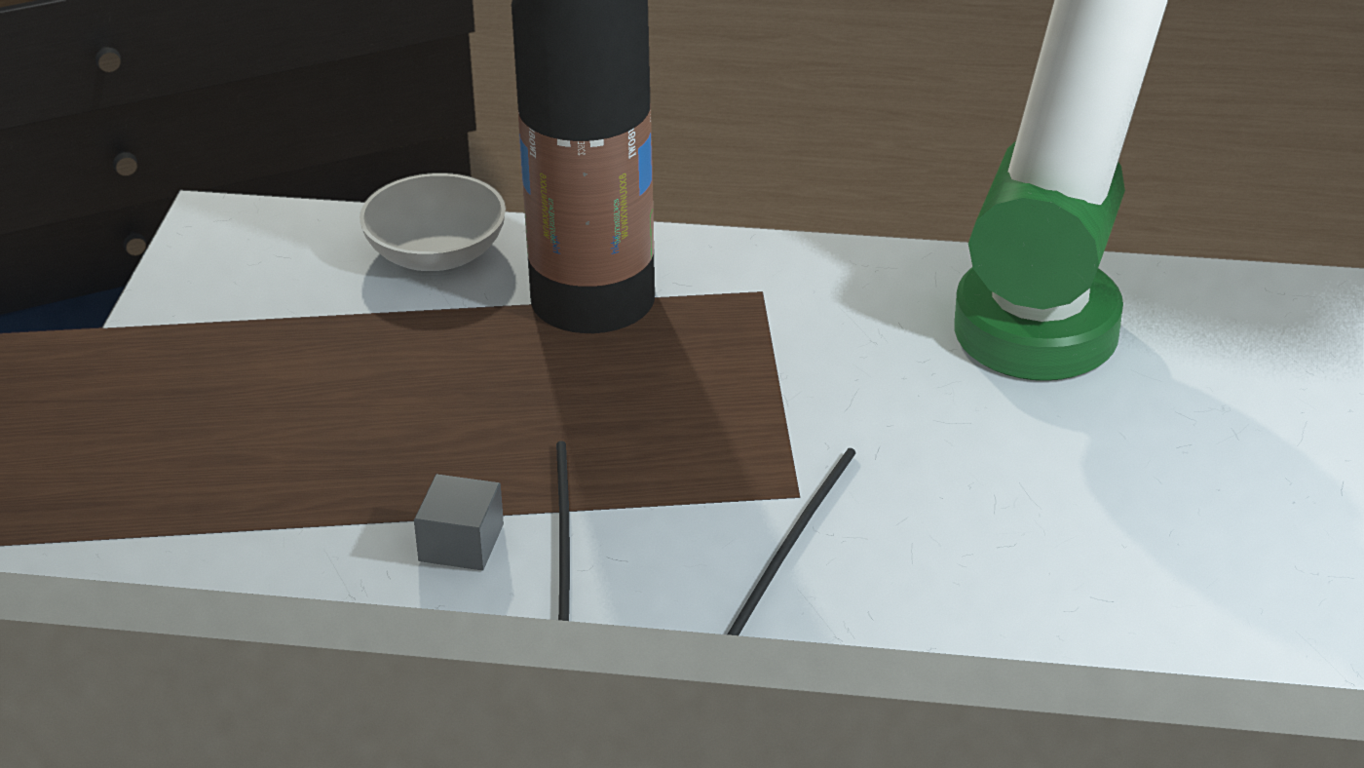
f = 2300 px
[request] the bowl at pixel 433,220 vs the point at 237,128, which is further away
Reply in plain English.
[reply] Of the bowl at pixel 433,220 and the point at 237,128, the one with the larger depth is the point at 237,128.
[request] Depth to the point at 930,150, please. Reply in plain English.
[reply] The camera is separated from the point at 930,150 by 341 centimetres.
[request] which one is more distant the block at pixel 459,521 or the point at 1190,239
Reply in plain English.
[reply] Looking at the block at pixel 459,521 and the point at 1190,239, the one further back is the point at 1190,239.
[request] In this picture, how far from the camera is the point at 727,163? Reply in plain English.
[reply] The picture puts the point at 727,163 at a depth of 339 centimetres.
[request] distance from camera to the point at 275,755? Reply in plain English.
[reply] The picture puts the point at 275,755 at a depth of 70 centimetres.
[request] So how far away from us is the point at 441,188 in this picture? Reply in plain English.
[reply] The depth of the point at 441,188 is 169 centimetres.
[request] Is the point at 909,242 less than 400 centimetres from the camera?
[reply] yes
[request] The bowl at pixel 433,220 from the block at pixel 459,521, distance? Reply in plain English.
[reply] The Euclidean distance from the bowl at pixel 433,220 to the block at pixel 459,521 measures 37 centimetres.
